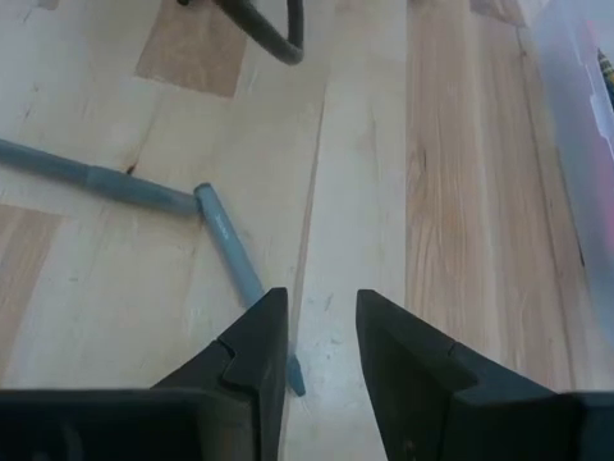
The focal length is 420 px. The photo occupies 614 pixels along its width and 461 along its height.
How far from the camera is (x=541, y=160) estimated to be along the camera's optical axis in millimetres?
228

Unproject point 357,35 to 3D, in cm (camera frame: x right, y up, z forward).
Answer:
(2.8, 10.8, 23.2)

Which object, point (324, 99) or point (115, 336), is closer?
point (115, 336)

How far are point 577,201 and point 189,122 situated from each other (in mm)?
192

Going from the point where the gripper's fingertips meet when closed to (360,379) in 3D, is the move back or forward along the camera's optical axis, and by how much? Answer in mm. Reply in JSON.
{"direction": "forward", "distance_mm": 47}

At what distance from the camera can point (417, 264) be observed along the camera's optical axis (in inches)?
7.20

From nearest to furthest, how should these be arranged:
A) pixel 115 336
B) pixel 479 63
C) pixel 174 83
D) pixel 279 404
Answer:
pixel 279 404 → pixel 115 336 → pixel 174 83 → pixel 479 63

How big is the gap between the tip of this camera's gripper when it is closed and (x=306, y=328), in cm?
5.3

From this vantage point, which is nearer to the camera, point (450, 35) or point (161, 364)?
point (161, 364)

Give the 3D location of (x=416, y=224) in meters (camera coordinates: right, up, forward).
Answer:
(0.049, 0.003, 0.191)

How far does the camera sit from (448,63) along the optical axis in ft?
0.793

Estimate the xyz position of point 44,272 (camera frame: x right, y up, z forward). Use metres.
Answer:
(-0.093, -0.015, 0.142)

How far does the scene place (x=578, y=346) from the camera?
18.7 centimetres

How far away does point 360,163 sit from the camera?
197 millimetres

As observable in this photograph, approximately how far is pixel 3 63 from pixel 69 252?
0.094m

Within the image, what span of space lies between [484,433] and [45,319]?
0.456 feet

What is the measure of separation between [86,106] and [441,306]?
0.567 feet

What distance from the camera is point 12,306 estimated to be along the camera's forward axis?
13.5cm

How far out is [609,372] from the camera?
18.6 cm

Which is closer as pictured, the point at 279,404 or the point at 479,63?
the point at 279,404

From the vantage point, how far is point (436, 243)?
189 mm

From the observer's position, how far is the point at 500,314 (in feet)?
0.602

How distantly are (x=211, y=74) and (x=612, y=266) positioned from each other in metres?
0.199

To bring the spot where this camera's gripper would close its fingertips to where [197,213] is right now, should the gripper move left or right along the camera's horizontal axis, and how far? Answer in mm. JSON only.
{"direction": "left", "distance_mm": 48}

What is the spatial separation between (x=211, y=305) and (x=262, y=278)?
0.022 meters

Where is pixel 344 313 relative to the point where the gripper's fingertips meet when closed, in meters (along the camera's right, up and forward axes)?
(0.010, -0.013, 0.056)

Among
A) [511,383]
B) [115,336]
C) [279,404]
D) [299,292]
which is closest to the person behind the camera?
[511,383]
